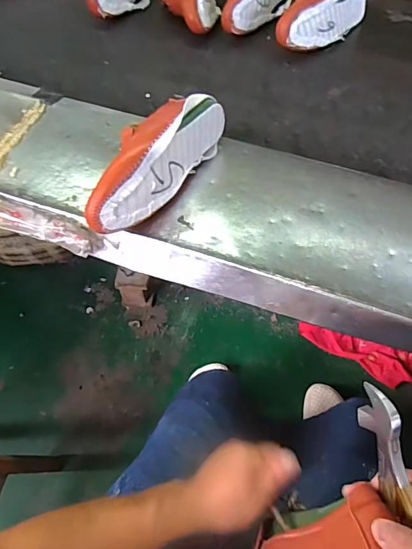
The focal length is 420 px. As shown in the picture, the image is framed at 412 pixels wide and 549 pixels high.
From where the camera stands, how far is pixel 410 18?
92.8cm

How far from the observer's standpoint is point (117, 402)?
1.13 metres

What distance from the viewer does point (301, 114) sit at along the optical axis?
74.7cm

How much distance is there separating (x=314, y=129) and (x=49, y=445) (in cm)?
94.5

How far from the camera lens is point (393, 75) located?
0.82 m

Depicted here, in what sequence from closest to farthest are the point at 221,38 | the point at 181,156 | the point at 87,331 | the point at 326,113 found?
the point at 181,156 → the point at 326,113 → the point at 221,38 → the point at 87,331

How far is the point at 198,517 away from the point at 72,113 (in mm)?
614

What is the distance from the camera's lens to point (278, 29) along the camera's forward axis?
80.4cm

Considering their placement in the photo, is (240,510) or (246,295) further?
(246,295)

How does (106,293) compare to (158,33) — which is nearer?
(158,33)

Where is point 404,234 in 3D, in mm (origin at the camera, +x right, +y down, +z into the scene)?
(259, -51, 543)

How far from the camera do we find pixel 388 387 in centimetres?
113.2

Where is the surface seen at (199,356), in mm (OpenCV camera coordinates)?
(-19, 236, 1195)

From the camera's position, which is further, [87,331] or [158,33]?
[87,331]

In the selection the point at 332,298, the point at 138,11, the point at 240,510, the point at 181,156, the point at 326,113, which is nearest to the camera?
the point at 240,510

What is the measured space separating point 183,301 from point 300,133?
2.317 feet

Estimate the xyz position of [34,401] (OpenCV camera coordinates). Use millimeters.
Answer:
(-459, 342, 1121)

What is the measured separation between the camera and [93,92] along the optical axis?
2.523 ft

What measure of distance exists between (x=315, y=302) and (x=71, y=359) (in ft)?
2.89

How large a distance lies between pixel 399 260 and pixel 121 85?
588mm

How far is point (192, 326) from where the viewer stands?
1256mm

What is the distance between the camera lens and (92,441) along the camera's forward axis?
42.21 inches

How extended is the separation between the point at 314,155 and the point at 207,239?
27.5cm
